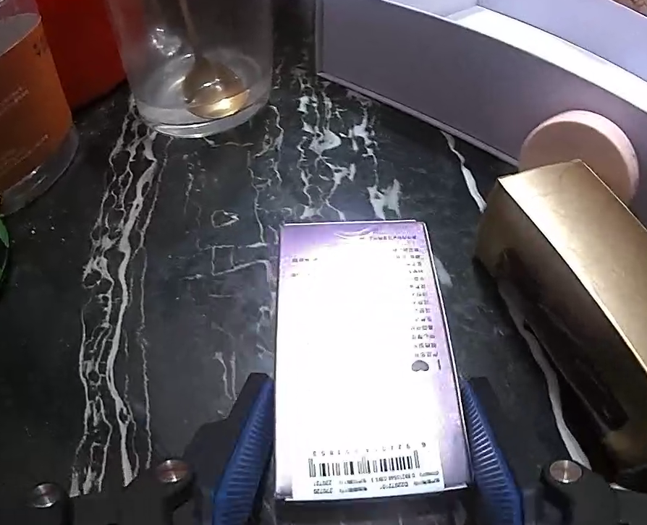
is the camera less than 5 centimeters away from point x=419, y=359 No.
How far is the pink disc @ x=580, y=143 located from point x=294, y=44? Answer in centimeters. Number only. 20.4
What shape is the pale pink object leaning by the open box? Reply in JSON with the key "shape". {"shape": "round"}
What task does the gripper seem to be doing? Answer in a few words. Gripping a small box
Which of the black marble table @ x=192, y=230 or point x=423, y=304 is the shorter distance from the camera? point x=423, y=304
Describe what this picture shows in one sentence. A gripper with blue pads holds a purple and white box with a barcode over a black marble surface, with a glass holding a spoon, a gold box, a pink disc and an open pale purple box around it.
